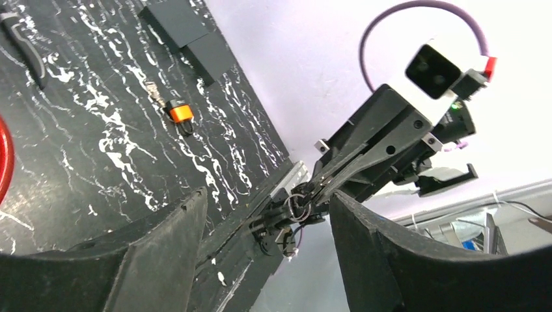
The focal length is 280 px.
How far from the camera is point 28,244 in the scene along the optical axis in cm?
28.9

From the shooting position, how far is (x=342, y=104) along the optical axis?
2.634 feet

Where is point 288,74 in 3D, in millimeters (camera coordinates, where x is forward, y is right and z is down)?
(832, 51, -249)

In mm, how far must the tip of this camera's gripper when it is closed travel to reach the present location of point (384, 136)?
141

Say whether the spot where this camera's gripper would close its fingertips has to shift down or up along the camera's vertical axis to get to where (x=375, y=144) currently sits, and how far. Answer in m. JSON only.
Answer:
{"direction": "up", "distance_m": 0.030}

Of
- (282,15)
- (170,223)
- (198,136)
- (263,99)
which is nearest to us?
(170,223)

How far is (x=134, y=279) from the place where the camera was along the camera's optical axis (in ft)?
0.229

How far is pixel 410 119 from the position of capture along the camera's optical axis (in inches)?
9.45

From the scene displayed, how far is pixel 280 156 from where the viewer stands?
83.1 centimetres

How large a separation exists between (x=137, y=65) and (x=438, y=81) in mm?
484

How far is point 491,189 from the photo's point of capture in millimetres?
727

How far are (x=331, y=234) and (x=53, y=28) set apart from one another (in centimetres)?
83.4

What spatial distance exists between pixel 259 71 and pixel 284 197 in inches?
15.51

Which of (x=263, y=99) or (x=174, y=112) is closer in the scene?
(x=174, y=112)

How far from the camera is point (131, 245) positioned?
0.071m

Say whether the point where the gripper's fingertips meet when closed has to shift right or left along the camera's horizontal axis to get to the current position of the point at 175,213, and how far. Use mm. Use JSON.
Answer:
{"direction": "left", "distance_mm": 32}

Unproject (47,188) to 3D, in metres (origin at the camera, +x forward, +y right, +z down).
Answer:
(0.322, -0.259, 0.034)

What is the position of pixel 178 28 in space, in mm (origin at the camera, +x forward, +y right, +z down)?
(615, -204, -286)

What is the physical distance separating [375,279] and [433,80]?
8.40 inches

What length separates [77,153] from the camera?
1.193 ft

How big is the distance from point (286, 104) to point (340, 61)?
0.199 m

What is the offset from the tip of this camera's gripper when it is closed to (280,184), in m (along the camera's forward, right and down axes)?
(0.612, 0.029, 0.051)

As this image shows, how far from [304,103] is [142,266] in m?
0.804

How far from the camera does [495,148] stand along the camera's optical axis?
2.278 feet

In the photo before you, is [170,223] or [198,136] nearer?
[170,223]

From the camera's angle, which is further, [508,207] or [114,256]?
[508,207]

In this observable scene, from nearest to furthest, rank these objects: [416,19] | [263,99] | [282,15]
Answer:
[416,19] < [282,15] < [263,99]
